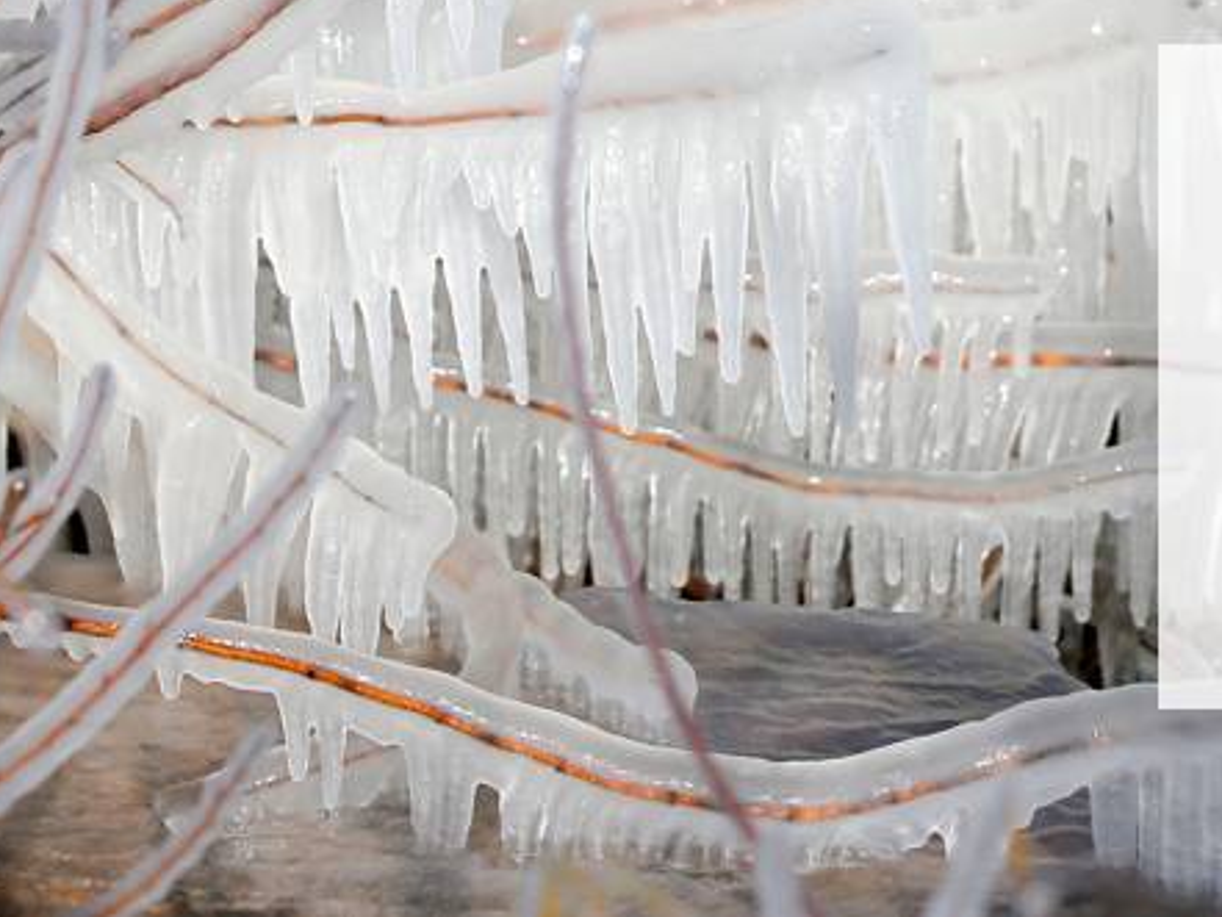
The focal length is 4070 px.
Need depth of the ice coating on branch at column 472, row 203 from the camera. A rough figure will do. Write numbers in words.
one hundred fifteen centimetres
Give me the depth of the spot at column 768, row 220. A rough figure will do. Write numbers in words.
one hundred sixteen centimetres
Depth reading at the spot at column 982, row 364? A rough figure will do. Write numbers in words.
one hundred twenty-eight centimetres
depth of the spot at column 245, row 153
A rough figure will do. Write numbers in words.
one hundred seventeen centimetres
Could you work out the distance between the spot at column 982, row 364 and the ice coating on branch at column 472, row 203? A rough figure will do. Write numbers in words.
twenty centimetres
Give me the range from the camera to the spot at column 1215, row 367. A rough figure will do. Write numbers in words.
one hundred twenty-five centimetres
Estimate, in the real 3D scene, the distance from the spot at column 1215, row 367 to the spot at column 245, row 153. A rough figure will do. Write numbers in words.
thirty centimetres
